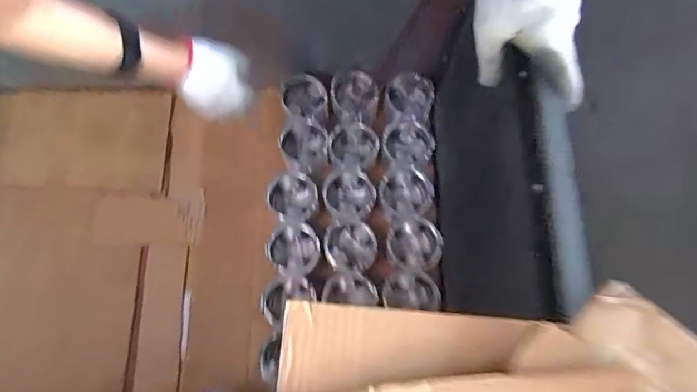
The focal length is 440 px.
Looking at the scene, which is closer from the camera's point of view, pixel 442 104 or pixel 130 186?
pixel 442 104

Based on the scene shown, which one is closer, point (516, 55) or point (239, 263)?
point (516, 55)

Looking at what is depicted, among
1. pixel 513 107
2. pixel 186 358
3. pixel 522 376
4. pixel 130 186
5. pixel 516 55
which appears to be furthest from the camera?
pixel 130 186

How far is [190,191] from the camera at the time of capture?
906 mm

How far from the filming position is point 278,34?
2.613 ft

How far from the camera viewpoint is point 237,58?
0.612 metres

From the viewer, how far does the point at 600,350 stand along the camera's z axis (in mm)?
321

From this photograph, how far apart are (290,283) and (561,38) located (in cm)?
57.1

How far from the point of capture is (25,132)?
0.929 m

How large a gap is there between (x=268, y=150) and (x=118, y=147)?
0.319 m

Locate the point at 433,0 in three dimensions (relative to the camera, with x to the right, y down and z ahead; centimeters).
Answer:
(13.9, -32.0, 72.4)

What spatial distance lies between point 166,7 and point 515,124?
1.859ft

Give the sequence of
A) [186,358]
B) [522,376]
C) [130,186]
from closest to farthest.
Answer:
[522,376]
[186,358]
[130,186]

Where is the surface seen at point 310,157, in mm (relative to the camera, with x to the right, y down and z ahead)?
(-73, -75, 857)

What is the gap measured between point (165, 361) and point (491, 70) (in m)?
0.737

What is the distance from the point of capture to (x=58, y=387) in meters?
0.854

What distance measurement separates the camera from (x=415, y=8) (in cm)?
74.8

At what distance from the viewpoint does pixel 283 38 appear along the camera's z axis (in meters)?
0.804

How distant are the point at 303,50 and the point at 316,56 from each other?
0.090ft

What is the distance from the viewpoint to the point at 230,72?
60.4 centimetres

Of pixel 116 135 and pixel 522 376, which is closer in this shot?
pixel 522 376

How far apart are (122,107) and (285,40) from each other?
40.7cm

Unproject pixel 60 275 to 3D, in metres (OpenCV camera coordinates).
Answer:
(-0.589, 0.164, 0.908)
